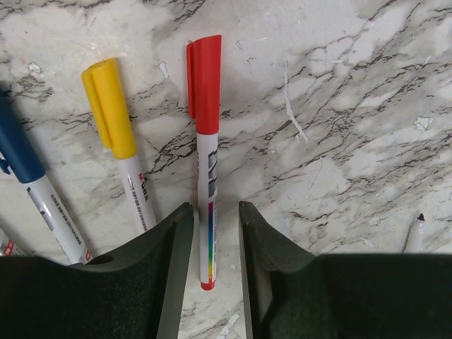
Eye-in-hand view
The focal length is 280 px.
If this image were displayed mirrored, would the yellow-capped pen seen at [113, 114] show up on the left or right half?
Right
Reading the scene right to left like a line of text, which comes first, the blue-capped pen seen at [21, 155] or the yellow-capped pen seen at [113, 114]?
The yellow-capped pen
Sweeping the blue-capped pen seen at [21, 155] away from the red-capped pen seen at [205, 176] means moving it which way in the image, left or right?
Left
